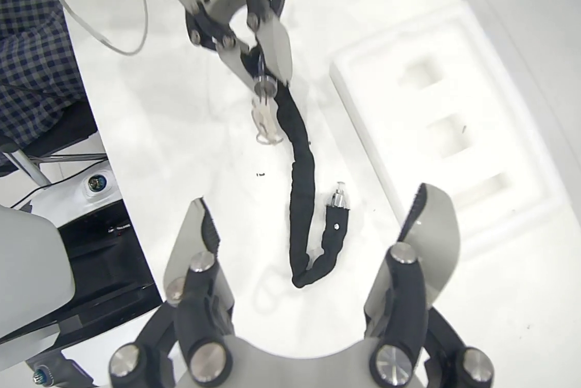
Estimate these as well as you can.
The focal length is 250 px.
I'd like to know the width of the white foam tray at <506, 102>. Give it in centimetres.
22.7
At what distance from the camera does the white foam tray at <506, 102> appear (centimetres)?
31.8
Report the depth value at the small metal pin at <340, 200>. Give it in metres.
0.350
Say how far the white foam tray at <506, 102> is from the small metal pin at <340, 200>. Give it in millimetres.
265
